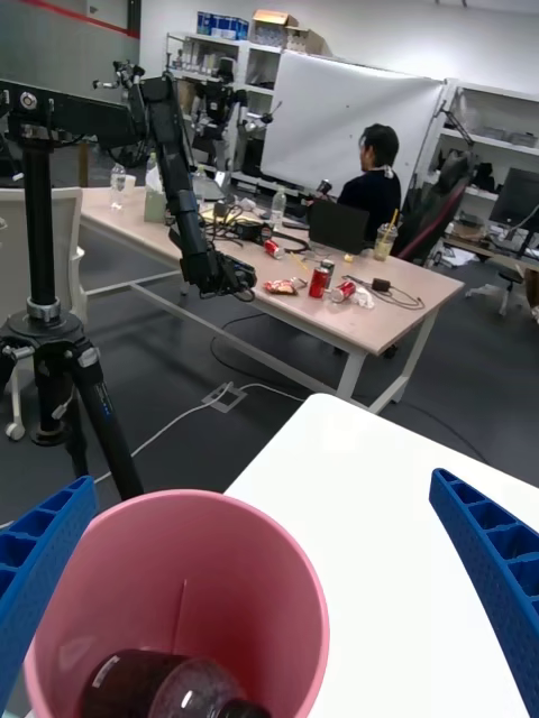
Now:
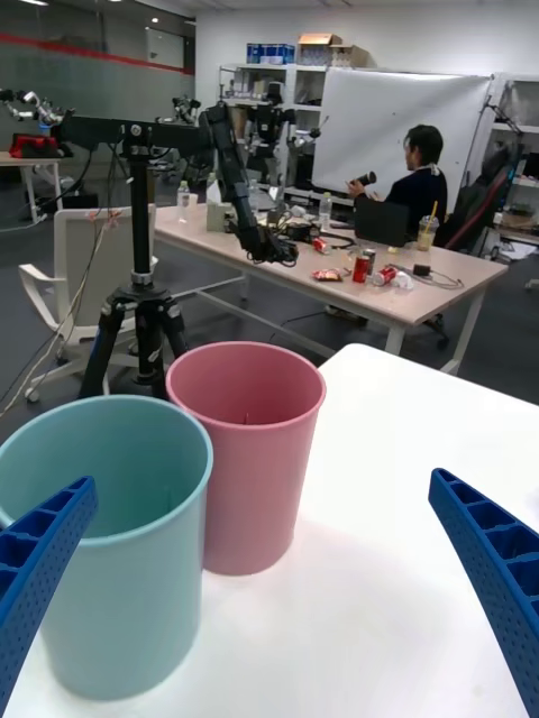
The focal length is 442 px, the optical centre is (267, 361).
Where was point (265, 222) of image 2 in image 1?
[212, 216]
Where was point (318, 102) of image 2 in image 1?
[270, 85]
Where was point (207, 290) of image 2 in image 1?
[143, 283]
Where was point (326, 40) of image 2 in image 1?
[281, 20]
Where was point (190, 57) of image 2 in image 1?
[135, 18]
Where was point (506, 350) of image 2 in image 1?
[450, 362]
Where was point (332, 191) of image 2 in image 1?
[282, 180]
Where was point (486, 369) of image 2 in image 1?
[432, 382]
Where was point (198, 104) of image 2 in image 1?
[141, 72]
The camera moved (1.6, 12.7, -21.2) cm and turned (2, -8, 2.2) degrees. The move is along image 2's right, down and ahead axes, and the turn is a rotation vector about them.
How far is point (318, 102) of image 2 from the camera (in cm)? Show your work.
Match in image 1: (270, 85)
Lens distortion: small
Corrected for the turn = (270, 85) rotated by (-2, 8, -2.2) degrees = (321, 103)
Shift in x = 321 - 318 = 3 px, too small to triangulate
Depth ≈ 649.9 cm
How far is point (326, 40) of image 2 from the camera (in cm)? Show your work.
Match in image 1: (281, 20)
Lens distortion: small
Corrected for the turn = (281, 20) rotated by (-2, 8, -2.2) degrees = (330, 39)
Shift in x = 330 - 326 = 4 px, too small to triangulate
Depth ≈ 607.1 cm
